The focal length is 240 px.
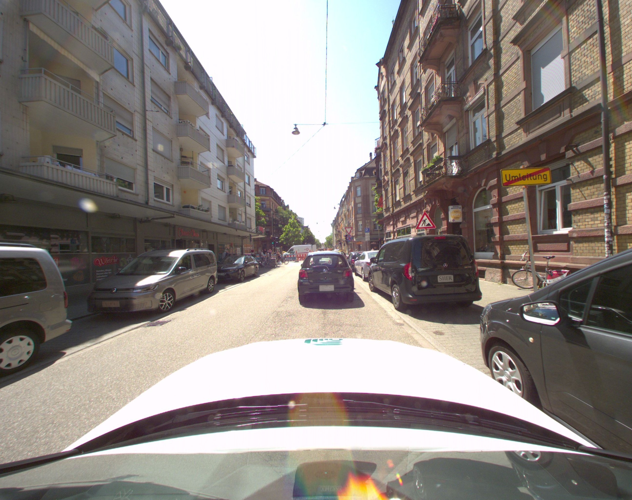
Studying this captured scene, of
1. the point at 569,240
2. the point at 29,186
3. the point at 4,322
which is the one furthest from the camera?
the point at 29,186

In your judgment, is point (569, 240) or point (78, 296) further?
point (78, 296)

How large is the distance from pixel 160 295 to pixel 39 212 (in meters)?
6.08

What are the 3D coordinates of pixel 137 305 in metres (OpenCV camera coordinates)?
(-5.06, 1.54, 6.53)

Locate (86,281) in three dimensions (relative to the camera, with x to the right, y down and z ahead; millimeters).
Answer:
(-4412, 605, 4468)

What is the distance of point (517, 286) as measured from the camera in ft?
7.05

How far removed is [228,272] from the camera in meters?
12.8

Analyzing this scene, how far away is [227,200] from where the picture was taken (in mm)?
23308

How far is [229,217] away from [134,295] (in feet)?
59.5

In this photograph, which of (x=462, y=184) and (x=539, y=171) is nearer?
(x=539, y=171)

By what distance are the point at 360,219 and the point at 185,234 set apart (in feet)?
120

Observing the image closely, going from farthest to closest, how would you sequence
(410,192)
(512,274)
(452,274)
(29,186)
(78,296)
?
(410,192), (29,186), (452,274), (78,296), (512,274)

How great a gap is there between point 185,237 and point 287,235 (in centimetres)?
4118

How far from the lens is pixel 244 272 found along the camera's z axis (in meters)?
13.7

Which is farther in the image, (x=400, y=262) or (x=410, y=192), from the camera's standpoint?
(x=410, y=192)

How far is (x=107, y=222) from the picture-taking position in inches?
425

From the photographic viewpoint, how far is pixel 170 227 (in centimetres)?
1504

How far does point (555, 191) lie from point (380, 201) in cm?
2036

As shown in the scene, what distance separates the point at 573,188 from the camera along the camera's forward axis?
6.22 metres

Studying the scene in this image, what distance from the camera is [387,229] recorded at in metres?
24.2

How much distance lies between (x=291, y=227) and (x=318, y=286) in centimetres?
4888

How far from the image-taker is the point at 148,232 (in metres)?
13.1

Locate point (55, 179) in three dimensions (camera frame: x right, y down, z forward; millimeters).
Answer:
(-8785, -2266, 7855)
